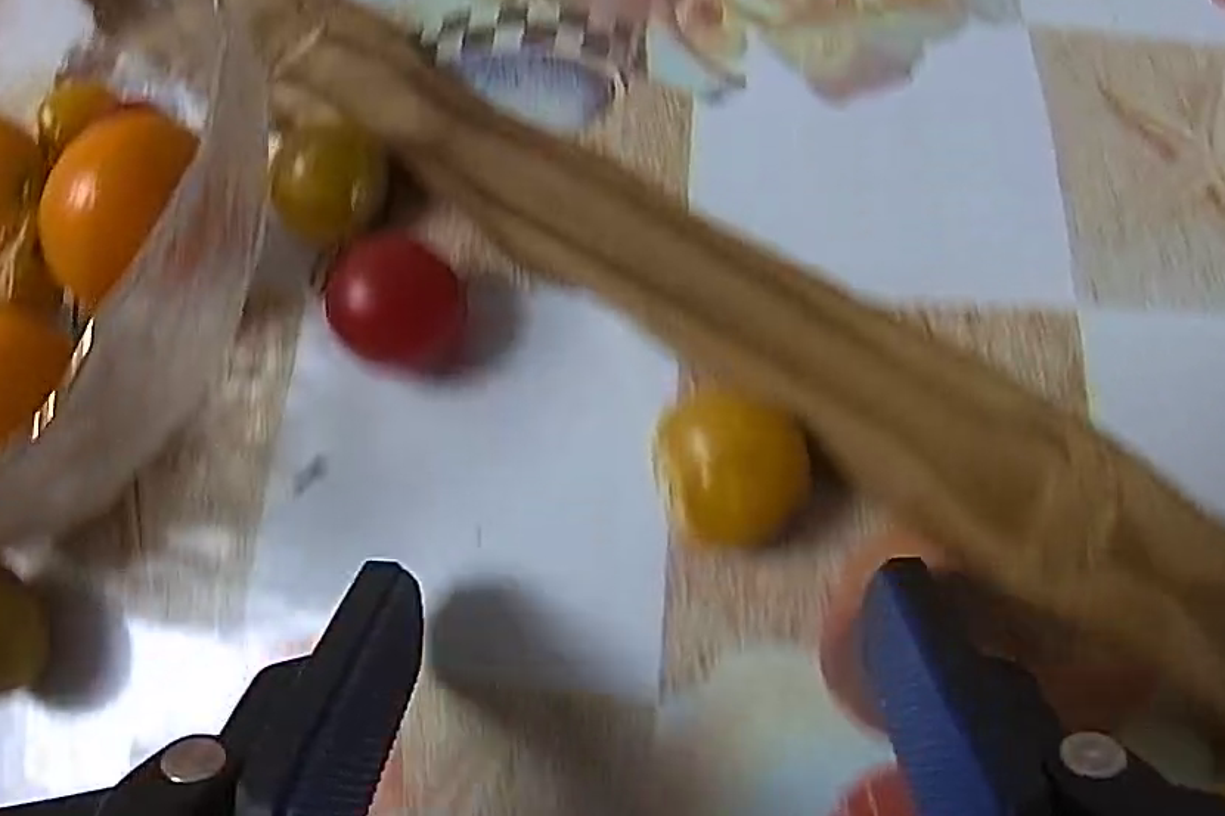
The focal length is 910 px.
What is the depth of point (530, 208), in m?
0.147
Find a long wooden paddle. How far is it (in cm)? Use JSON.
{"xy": [958, 437], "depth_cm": 12.3}
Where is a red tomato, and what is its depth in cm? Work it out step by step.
Position in the image: (397, 300)
Edges: (394, 227), (398, 376)
Span in the image = √((398 - 394)² + (376 - 227)²) = 149 px
Actual span ≈ 2.3 cm
Distance = focal length × actual span / span in the image = 910 × 2.3 / 149 = 14.0 cm
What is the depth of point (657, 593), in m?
0.129
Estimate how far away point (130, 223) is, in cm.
12.7
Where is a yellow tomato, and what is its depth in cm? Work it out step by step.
Position in the image: (732, 462)
Edges: (654, 467), (816, 467)
Span in the image = 816 - 654 = 162 px
Actual span ≈ 2.2 cm
Distance = focal length × actual span / span in the image = 910 × 2.2 / 162 = 12.4 cm
